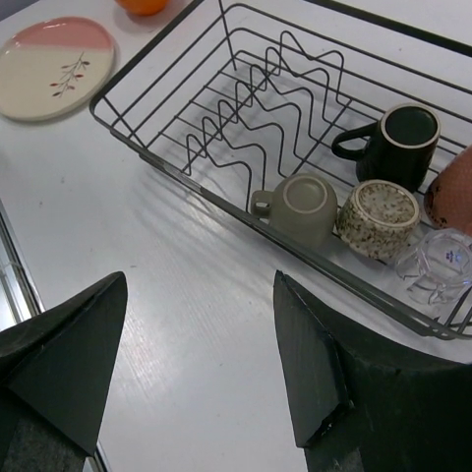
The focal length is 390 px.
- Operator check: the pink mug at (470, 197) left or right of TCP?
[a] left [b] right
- b
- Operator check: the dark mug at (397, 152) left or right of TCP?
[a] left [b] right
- b
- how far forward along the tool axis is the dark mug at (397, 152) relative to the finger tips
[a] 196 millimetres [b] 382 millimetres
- a
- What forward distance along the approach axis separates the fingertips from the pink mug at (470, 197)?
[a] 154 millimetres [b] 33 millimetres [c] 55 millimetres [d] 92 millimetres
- a
